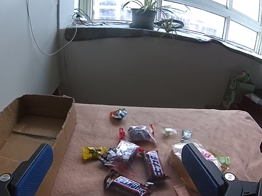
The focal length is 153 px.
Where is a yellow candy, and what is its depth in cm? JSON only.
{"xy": [93, 152], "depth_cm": 28.5}
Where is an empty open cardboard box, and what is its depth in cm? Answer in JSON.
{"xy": [26, 141], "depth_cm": 29.2}
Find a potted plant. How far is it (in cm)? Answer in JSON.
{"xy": [142, 14], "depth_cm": 72.4}
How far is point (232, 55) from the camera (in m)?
0.76
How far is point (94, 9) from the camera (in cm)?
131.9
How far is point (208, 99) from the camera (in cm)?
93.3
